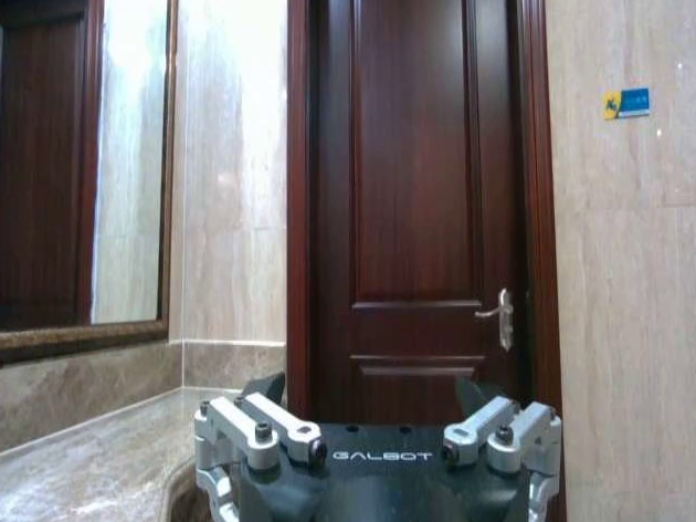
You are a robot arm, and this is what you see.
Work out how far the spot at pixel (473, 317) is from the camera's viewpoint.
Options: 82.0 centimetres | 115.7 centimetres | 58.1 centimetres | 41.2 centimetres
115.7 centimetres
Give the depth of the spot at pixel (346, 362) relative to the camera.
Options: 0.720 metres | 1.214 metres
1.214 metres
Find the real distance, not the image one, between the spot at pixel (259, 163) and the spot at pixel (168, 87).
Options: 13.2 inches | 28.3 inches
13.2 inches
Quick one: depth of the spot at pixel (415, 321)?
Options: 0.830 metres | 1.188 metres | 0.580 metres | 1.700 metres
1.188 metres
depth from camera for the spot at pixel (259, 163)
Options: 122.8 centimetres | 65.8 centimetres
122.8 centimetres
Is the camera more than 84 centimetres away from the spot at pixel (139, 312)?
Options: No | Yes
Yes
